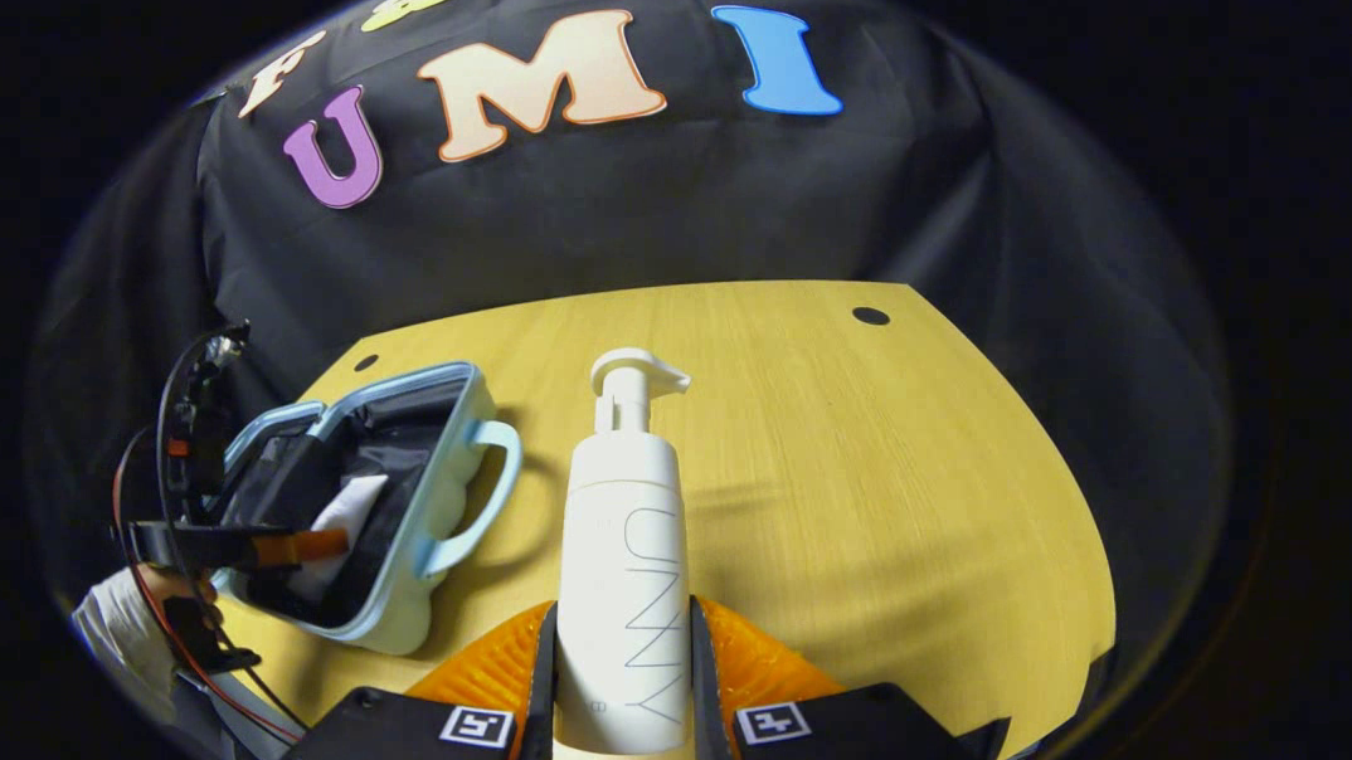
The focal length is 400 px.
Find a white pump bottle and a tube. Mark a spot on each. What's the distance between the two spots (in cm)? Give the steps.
White pump bottle: pixel (625, 542), depth: about 12.7 cm
Tube: pixel (348, 511), depth: about 34.8 cm
Difference across the image: about 29.7 cm
Depth difference = 34.8 - 12.7 = 22.1 cm
Distance = sqrt(difference across the image^2 + depth difference^2) = sqrt(29.7^2 + 22.1^2) = 37.0 cm
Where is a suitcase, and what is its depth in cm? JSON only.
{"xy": [411, 593], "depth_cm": 24.6}
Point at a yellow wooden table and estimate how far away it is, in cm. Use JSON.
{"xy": [889, 505], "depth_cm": 28.6}
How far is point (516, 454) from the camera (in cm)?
32.7
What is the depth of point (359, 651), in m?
0.26
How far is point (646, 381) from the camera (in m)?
0.19
